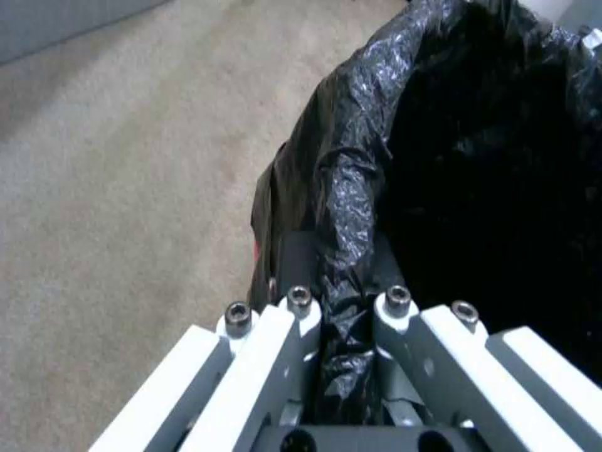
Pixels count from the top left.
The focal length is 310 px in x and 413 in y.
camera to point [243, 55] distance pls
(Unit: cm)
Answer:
74 cm
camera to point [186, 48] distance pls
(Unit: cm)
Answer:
68 cm
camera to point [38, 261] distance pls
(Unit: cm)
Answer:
38 cm
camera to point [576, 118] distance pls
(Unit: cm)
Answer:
16 cm
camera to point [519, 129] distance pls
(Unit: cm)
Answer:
18 cm
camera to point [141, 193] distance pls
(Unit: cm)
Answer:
48 cm
